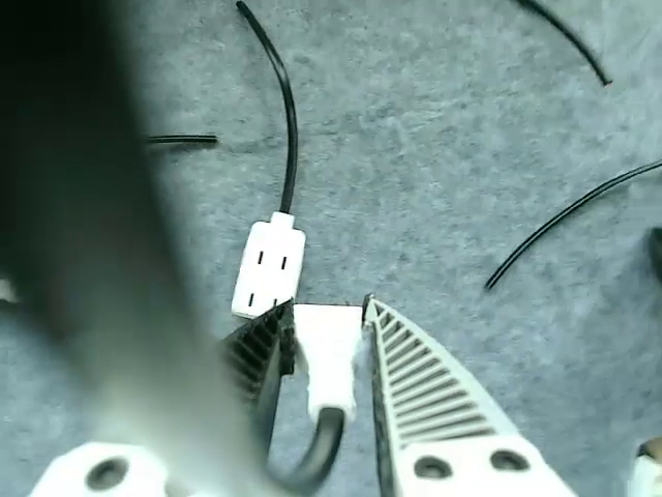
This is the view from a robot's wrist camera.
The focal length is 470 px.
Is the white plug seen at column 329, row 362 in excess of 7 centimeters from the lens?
Yes
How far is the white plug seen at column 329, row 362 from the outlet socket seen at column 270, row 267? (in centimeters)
12.1 centimeters
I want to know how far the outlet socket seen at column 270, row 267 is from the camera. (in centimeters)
23.4 centimeters
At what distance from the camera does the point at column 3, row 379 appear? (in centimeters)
24.7 centimeters
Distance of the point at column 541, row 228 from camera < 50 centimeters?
Yes
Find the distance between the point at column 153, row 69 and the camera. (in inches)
10.0 inches
